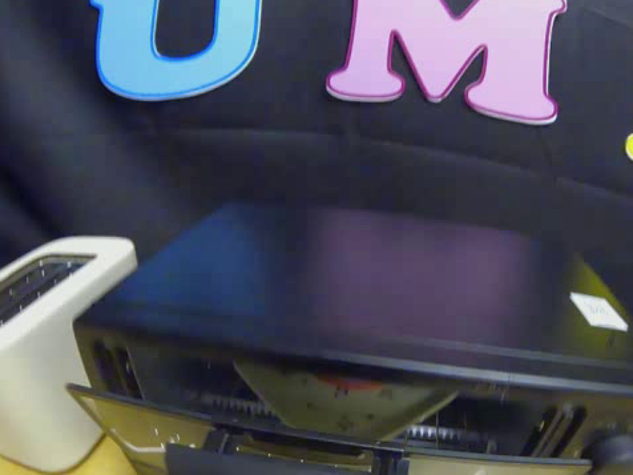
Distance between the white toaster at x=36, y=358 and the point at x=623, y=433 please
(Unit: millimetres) 386 millimetres
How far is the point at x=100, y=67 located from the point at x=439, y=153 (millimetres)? 616 millimetres
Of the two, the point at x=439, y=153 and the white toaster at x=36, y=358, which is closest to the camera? the white toaster at x=36, y=358
